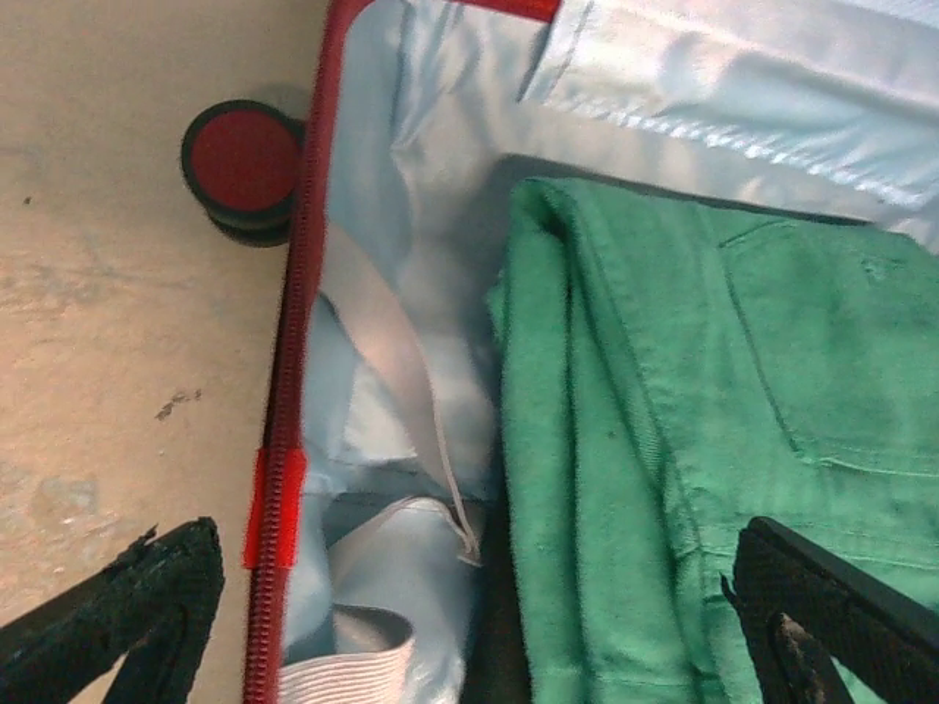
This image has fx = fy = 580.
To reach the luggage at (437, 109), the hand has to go left.
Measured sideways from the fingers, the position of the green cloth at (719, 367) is one hundred millimetres to the right.
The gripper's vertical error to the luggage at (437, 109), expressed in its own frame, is fifty-two millimetres up.
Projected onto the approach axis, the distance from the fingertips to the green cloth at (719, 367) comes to one hundred thirty-seven millimetres.
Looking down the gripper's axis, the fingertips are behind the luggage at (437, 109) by two hundred thirty-one millimetres.
